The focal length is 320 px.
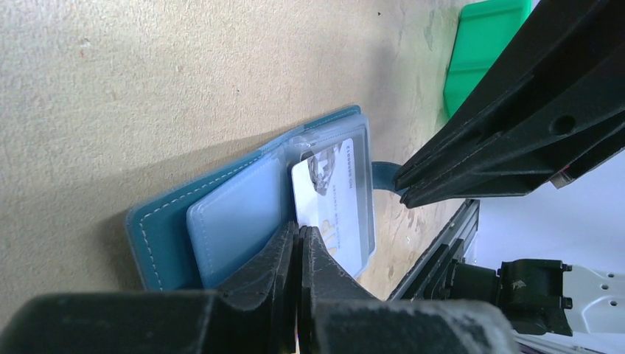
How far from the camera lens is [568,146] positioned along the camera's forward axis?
0.160 metres

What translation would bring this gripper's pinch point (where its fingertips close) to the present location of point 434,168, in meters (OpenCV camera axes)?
(0.072, -0.030, 0.025)

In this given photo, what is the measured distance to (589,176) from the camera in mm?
588

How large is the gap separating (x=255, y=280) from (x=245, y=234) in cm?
4.2

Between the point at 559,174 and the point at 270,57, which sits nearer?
the point at 270,57

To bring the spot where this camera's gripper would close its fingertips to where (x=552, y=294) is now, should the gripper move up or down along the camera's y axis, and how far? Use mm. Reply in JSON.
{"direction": "down", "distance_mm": 114}

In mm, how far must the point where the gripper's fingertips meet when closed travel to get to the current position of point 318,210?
14

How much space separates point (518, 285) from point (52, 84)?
48.5 cm

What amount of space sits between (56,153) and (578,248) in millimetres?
804

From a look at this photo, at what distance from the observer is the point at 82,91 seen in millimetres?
86

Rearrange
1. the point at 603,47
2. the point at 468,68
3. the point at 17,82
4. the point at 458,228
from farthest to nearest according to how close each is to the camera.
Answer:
the point at 458,228
the point at 468,68
the point at 603,47
the point at 17,82

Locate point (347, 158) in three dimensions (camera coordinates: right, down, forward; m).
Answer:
(0.017, -0.011, 0.174)

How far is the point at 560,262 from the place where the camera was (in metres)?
0.393

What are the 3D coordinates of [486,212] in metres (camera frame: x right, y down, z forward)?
(0.382, 0.076, 0.713)

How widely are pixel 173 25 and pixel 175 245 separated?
73 mm

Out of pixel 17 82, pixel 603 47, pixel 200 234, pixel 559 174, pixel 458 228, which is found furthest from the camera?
pixel 458 228

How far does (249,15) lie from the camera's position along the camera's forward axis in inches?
5.17

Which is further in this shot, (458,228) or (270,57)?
(458,228)

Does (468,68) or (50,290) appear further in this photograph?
(468,68)

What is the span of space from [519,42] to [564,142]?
0.184ft

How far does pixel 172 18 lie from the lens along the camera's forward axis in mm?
105

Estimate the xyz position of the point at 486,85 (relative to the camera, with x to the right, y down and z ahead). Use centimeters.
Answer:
(8.6, -4.7, 16.0)

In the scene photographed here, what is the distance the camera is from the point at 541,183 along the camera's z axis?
18.2 cm

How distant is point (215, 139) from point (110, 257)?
5.3cm

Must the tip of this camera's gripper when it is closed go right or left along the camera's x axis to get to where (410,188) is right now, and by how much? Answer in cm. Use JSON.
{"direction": "right", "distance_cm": 6.0}

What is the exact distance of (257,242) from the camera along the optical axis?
0.127m

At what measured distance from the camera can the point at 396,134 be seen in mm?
280
